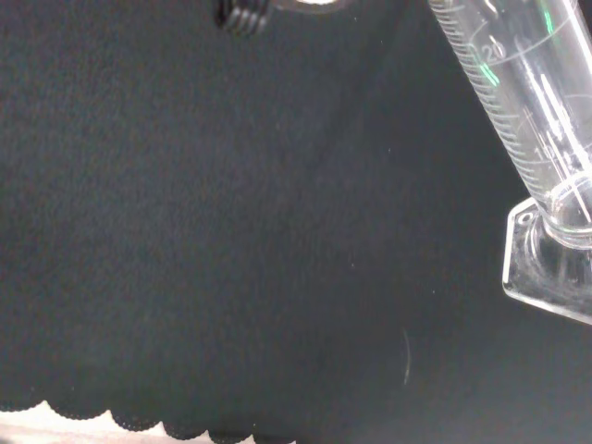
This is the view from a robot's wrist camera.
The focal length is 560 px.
Compute the depth of the black cloth near (231, 231) in camera coordinates.
A. 0.316 meters B. 0.559 meters

A

Compute the depth of pixel (462, 412) in camera coordinates.
A. 0.217 meters B. 0.466 meters

B

Compute the depth of pixel (166, 233) in camera coordinates.
A. 0.594 meters B. 0.302 meters

B

Compute the depth of pixel (131, 26) in camera coordinates.
A. 0.252 meters B. 0.178 meters C. 0.358 meters D. 0.125 meters

A

Compute the depth of pixel (66, 137) in camera coordinates.
A. 0.263 meters B. 0.124 meters

A

